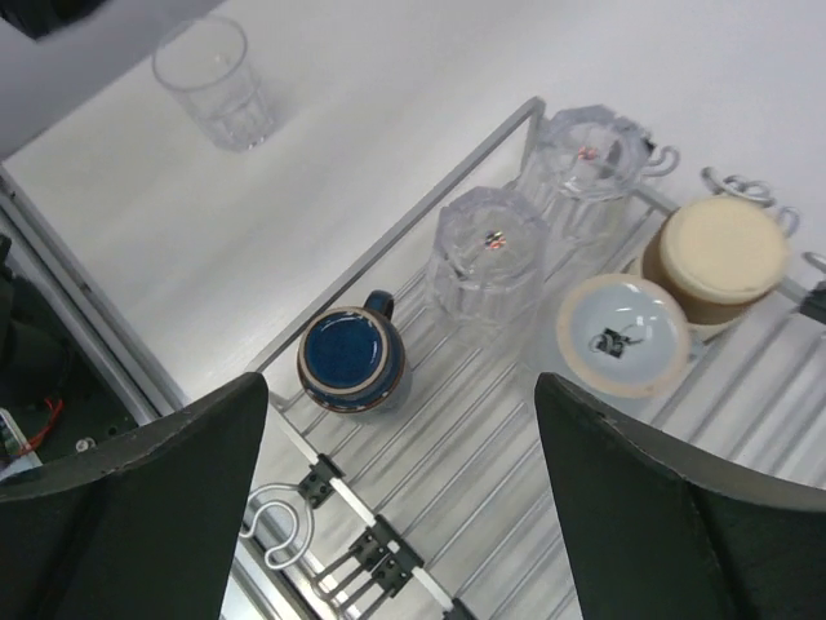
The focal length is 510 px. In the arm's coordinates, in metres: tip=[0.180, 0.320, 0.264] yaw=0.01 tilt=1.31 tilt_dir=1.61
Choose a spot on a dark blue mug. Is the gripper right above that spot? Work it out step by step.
Dark blue mug: at (354, 371)
Where the gripper would land: (437, 481)
Gap right in the picture ~ -0.040 m
Gap up in the picture ~ 0.043 m
Picture right, in the arm's axes = (cos(yaw), sin(yaw)) = (cos(0.01), sin(0.01)) = (1.000, 0.010)
Picture up, in the arm's axes = (-sin(yaw), cos(yaw)) = (-0.010, 1.000)
Move = gap right * picture right + gap up * picture up = -0.040 * (1.000, 0.010) + 0.043 * (-0.010, 1.000) = (-0.040, 0.043) m
Goal = tip + move = (0.180, 0.320) + (-0.040, 0.043) = (0.140, 0.363) m
Distance to move = sqrt((-0.040)**2 + 0.043**2) = 0.059 m
Lined up (within 0.02 m)? 0.059 >= 0.02, so no
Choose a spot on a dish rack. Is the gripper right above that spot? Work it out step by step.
Dish rack: at (426, 519)
Where the gripper would land: (437, 481)
Gap right in the picture ~ -0.008 m
Gap up in the picture ~ -0.027 m
Picture right, in the arm's axes = (cos(yaw), sin(yaw)) = (cos(0.01), sin(0.01)) = (1.000, 0.010)
Picture up, in the arm's axes = (-sin(yaw), cos(yaw)) = (-0.010, 1.000)
Move = gap right * picture right + gap up * picture up = -0.008 * (1.000, 0.010) + (-0.027) * (-0.010, 1.000) = (-0.008, -0.027) m
Goal = tip + move = (0.180, 0.320) + (-0.008, -0.027) = (0.172, 0.293) m
Distance to move = sqrt((-0.008)**2 + (-0.027)**2) = 0.028 m
Lined up (within 0.02 m)? 0.028 >= 0.02, so no
